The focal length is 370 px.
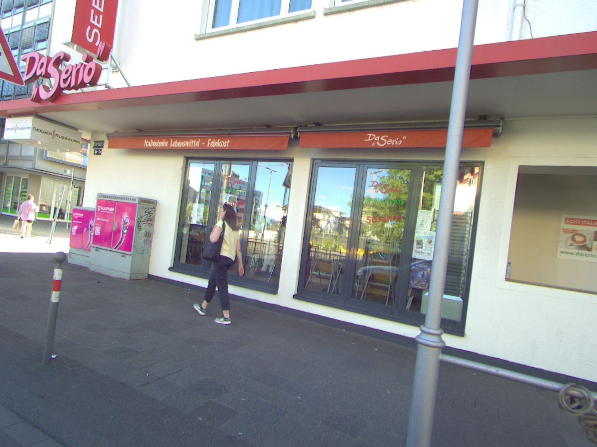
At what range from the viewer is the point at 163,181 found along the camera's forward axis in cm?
803

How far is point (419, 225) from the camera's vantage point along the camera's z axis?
5724 millimetres

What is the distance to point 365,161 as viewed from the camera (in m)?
6.13

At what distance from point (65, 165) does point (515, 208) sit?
92.3ft

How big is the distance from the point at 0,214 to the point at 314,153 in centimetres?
2827

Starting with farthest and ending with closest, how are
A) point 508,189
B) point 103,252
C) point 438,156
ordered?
point 103,252 → point 438,156 → point 508,189

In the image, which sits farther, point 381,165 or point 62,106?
point 62,106

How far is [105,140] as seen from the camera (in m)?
9.04

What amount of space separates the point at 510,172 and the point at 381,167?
5.77 ft

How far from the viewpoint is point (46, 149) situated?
9.28m

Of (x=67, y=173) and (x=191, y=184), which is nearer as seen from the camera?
(x=191, y=184)

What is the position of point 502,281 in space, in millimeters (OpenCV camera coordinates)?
(2742, 756, 5121)

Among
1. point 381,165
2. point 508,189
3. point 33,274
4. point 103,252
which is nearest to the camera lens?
point 508,189

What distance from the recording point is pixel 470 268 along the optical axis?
534cm

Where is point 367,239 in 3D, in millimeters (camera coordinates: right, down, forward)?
(1461, 327, 7959)

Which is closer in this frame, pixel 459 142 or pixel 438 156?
pixel 459 142

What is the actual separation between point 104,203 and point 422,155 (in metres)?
6.69

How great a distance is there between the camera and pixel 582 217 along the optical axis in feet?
21.3

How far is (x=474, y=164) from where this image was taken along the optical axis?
5.41 meters

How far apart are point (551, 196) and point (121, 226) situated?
8317mm

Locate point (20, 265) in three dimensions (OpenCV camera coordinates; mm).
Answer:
(-6136, 898, 7741)

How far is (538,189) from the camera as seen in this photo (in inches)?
267

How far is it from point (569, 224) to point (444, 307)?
293 centimetres
